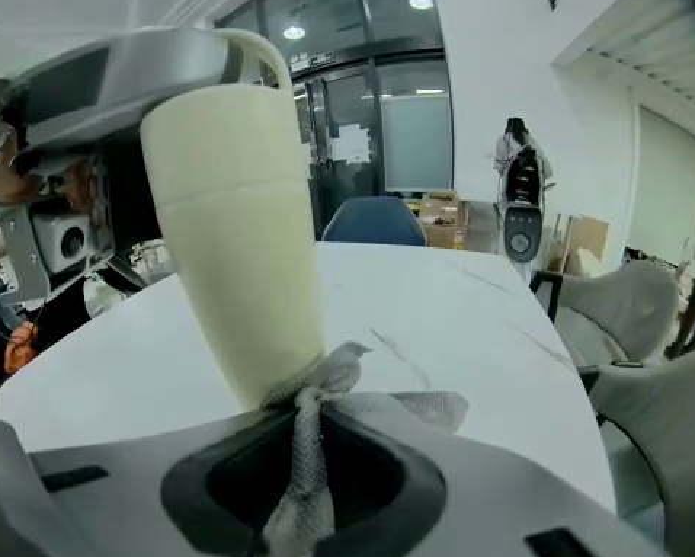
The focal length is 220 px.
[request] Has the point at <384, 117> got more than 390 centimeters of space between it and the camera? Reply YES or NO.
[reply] NO
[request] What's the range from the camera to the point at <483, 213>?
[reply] 215 centimeters
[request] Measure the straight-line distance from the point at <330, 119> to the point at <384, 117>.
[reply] 73 centimeters
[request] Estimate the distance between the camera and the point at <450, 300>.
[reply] 28 centimeters
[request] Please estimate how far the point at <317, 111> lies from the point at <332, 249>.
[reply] 321 centimeters
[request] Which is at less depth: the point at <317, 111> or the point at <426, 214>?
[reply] The point at <426, 214>
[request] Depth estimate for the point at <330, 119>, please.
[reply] 273 centimeters
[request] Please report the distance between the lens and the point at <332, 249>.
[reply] 50 centimeters
